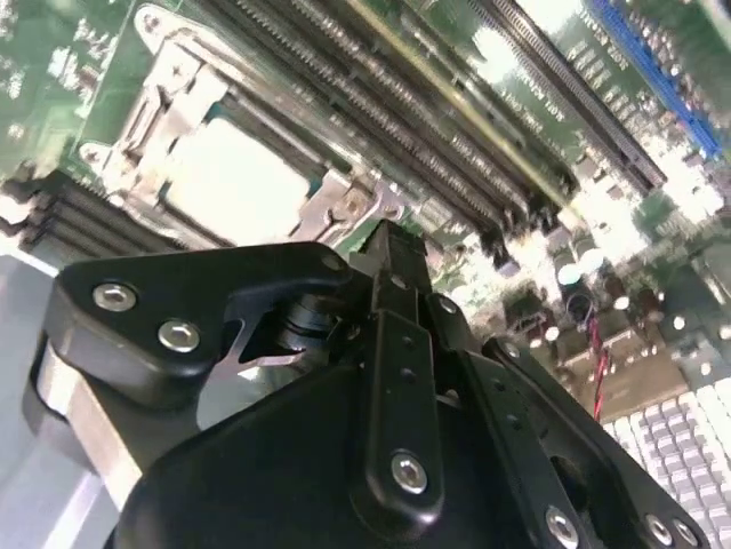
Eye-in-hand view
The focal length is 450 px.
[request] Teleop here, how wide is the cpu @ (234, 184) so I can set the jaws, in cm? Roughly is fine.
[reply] 5
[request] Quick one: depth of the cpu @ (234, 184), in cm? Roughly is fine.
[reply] 16
